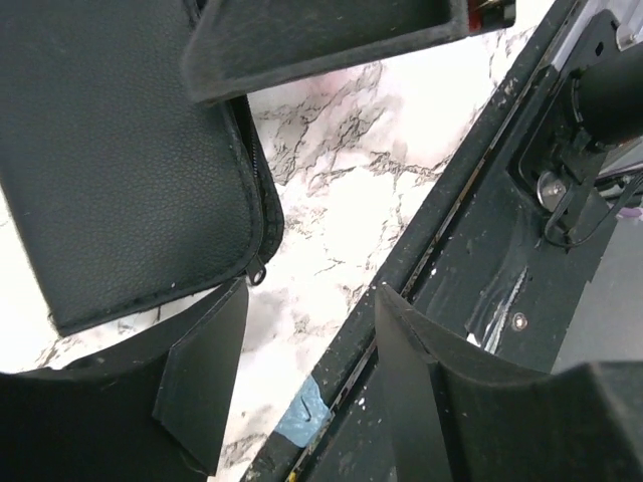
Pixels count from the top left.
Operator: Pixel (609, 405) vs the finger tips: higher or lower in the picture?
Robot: lower
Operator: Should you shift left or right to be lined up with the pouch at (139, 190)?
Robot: left
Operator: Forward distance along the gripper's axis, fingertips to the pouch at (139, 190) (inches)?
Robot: 1.8 in
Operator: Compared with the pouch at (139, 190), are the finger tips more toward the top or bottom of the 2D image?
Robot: bottom
